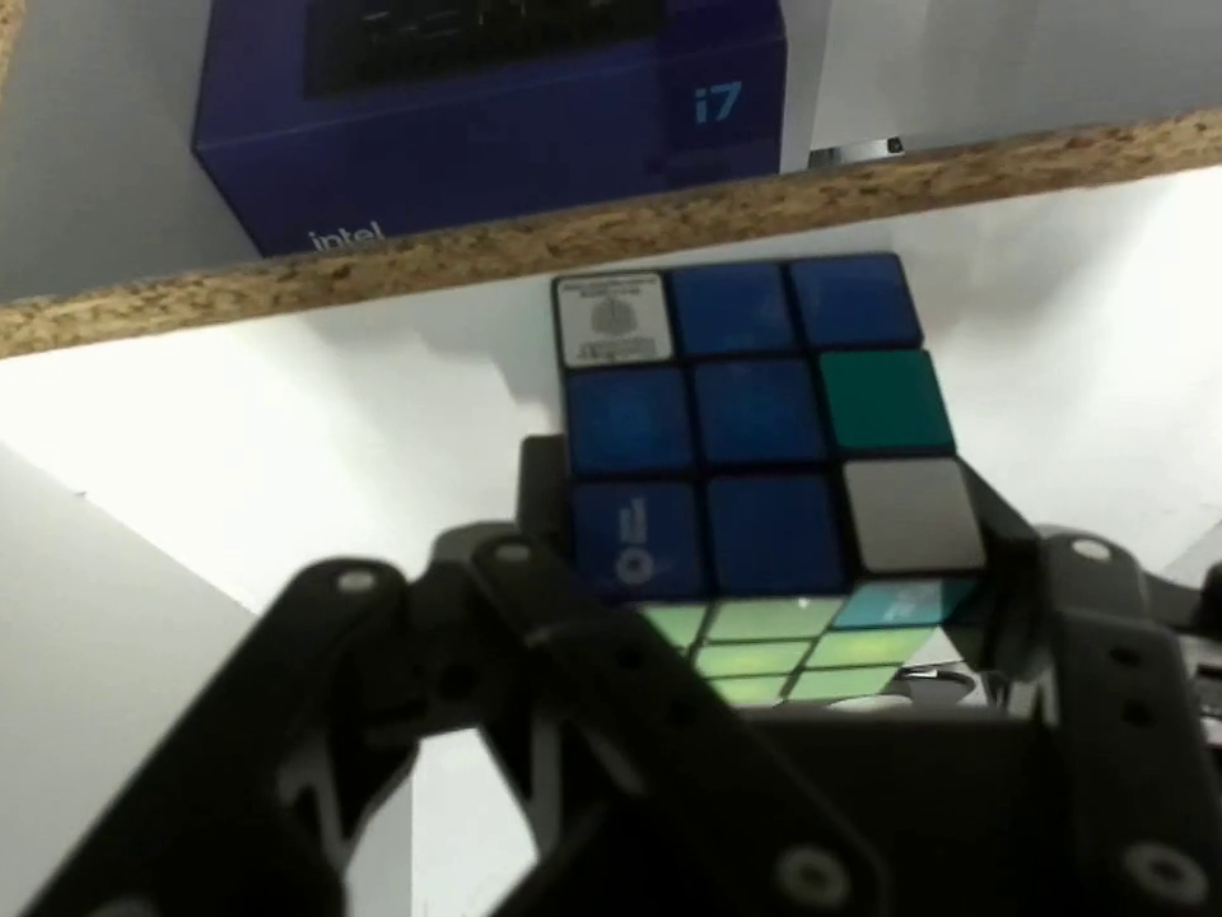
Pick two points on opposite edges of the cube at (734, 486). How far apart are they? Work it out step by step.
Real size ≈ 6.7 cm
Opposite edges: (521, 500), (967, 472)
Size in pixels = √((967 − 521)² + (500 − 472)²) = 447 px
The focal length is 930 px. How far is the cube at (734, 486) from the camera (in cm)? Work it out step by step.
Distance = focal length × real size ÷ size in pixels = 930 × 6.7 ÷ 447 = 13.9 cm
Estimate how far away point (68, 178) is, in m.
0.21
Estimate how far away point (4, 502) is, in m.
0.18
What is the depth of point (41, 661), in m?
0.19
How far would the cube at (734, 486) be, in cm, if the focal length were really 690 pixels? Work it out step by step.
Distance = focal length × real size ÷ size in pixels = 690 × 6.7 ÷ 447 = 10.3 cm
